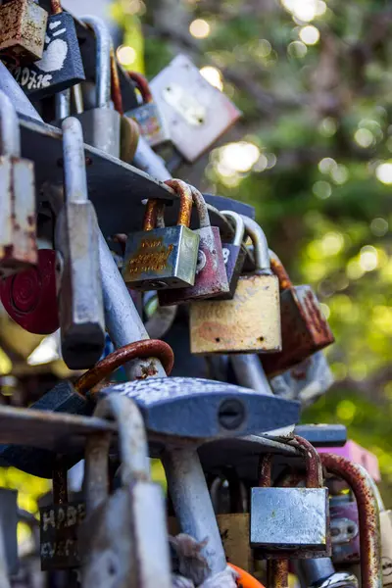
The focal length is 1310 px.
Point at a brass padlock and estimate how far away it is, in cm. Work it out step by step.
Position in the image: (242, 310)
Opposite edges: (219, 352), (265, 235)
Size in the image = √((265 - 219)² + (352 - 235)²) = 126 px
True size ≈ 7.0 cm
Depth = focal length × true size / size in the image = 1310 × 7.0 / 126 = 72.8 cm
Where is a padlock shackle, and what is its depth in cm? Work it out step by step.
Position in the image: (125, 446)
Opposite edges: (91, 512), (129, 399)
Size in the image = √((129 - 91)² + (512 - 399)²) = 119 px
True size ≈ 4.9 cm
Depth = focal length × true size / size in the image = 1310 × 4.9 / 119 = 53.9 cm
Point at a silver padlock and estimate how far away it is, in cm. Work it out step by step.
Position in the image: (77, 261)
Opposite edges: (72, 118), (83, 368)
Size in the image = √((83 - 72)² + (368 - 118)²) = 250 px
True size ≈ 11.0 cm
Depth = focal length × true size / size in the image = 1310 × 11.0 / 250 = 57.6 cm
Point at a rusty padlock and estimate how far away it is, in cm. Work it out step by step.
Position in the image: (296, 323)
Opposite edges: (272, 252), (297, 363)
Size in the image = √((297 - 272)² + (363 - 252)²) = 114 px
True size ≈ 7.3 cm
Depth = focal length × true size / size in the image = 1310 × 7.3 / 114 = 83.9 cm
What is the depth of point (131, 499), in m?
0.52
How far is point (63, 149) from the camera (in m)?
0.60
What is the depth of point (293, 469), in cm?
76.9
